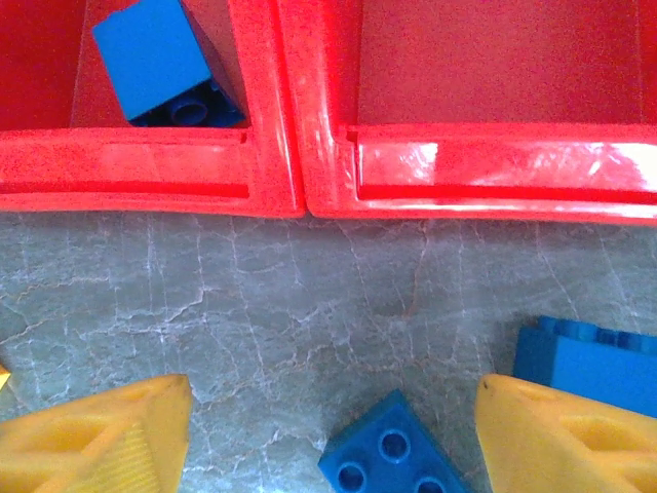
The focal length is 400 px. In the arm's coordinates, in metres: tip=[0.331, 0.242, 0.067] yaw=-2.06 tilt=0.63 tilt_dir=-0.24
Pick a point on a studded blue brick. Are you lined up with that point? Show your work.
Studded blue brick: at (389, 456)
Going straight down, the gripper lands at: (358, 363)
Gap right in the picture ~ 0.011 m
Gap up in the picture ~ -0.023 m
Picture right, in the arm's axes = (cos(yaw), sin(yaw)) = (cos(-2.06), sin(-2.06)) = (-0.470, -0.883)
Picture up, in the arm's axes = (-sin(yaw), cos(yaw)) = (0.883, -0.470)
Move = gap right * picture right + gap up * picture up = 0.011 * (-0.470, -0.883) + (-0.023) * (0.883, -0.470) = (-0.025, 0.001) m
Goal = tip + move = (0.331, 0.242) + (-0.025, 0.001) = (0.306, 0.243) m
Distance to move = sqrt((-0.025)**2 + 0.001**2) = 0.025 m
Lined up (within 0.02 m)? 0.025 >= 0.02, so no
